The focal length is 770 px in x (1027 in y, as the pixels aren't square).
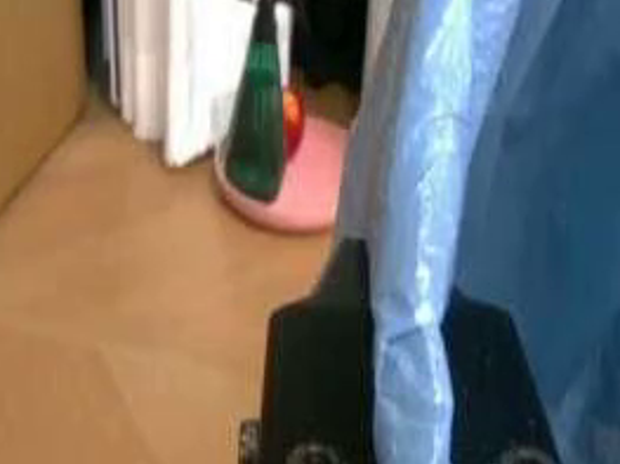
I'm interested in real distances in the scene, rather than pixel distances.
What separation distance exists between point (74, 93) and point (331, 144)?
13.70 inches

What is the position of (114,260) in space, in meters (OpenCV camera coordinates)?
(-0.220, 0.025, 0.855)

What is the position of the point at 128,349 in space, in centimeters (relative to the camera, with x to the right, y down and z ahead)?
(-18.1, 8.9, 75.6)

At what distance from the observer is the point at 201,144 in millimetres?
996

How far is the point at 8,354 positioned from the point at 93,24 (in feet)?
1.557

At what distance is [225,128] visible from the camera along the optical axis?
99.7cm

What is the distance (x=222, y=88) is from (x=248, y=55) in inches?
4.19

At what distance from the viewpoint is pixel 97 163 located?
3.259ft

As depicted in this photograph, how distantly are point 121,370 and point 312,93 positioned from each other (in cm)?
57.2

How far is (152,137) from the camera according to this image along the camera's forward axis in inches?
39.95

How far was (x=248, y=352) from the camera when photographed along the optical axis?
0.774 m

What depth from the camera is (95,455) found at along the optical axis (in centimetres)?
66.0

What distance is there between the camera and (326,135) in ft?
3.477

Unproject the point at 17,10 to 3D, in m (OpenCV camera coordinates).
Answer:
(-0.329, -0.186, 0.865)

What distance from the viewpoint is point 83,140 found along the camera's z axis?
40.38 inches

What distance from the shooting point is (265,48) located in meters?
0.878

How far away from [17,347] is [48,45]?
32.1 cm
